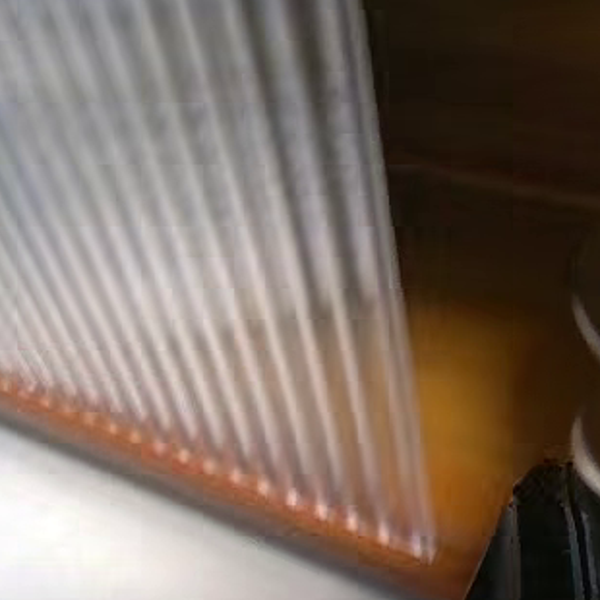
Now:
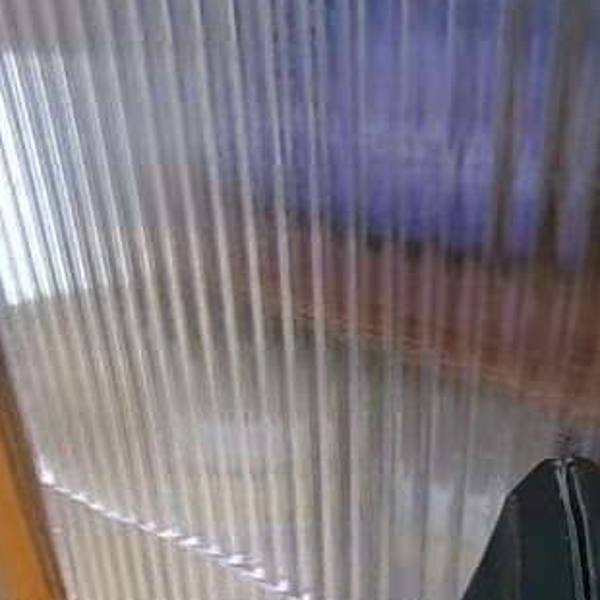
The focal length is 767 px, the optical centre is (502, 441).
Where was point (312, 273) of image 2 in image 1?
out of view
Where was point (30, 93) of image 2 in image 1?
out of view
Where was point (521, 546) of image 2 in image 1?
on the gripper
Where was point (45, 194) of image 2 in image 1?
out of view
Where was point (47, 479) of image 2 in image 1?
out of view
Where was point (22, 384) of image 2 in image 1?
out of view
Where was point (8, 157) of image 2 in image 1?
out of view
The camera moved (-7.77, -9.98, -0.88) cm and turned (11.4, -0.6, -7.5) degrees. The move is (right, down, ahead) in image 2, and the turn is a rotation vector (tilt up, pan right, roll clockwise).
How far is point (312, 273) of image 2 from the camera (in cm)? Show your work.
Match in image 1: out of view, so can't triangulate
Estimated depth ≈ 12.8 cm
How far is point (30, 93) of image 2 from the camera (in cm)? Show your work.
Match in image 1: out of view, so can't triangulate
Estimated depth ≈ 15.0 cm
